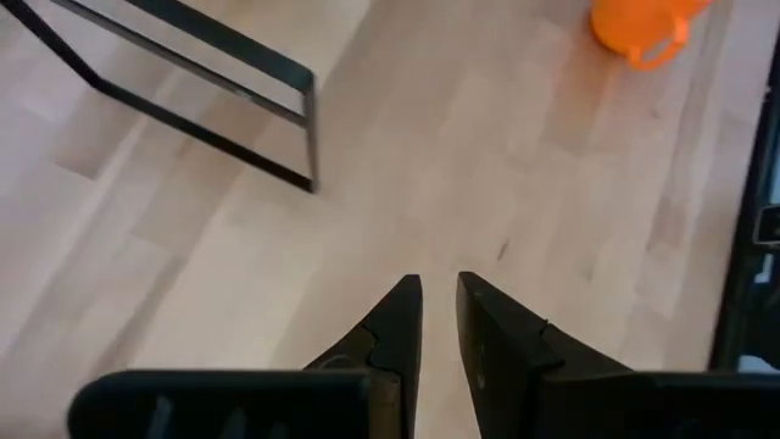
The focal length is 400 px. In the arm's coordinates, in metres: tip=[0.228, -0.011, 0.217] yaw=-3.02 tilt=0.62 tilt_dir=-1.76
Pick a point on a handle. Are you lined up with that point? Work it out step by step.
Handle: pixel (646, 65)
Where the gripper would land if it went straight down: (349, 310)
Error right in the picture: about 0.307 m
Error up in the picture: about 0.253 m
Picture right, in the arm's axes = (cos(yaw), sin(yaw)) = (cos(-3.02), sin(-3.02)) = (-0.993, -0.121)
Picture up, in the arm's axes = (-sin(yaw), cos(yaw)) = (0.121, -0.993)
Move = error right * picture right + error up * picture up = 0.307 * (-0.993, -0.121) + 0.253 * (0.121, -0.993) = (-0.274, -0.288) m
Target = tip + move = (0.228, -0.011) + (-0.274, -0.288) = (-0.046, -0.299) m
Length of the move = sqrt((-0.274)^2 + (-0.288)^2) = 0.398 m
Lined up (within 0.02 m)? 0.398 >= 0.02, so no
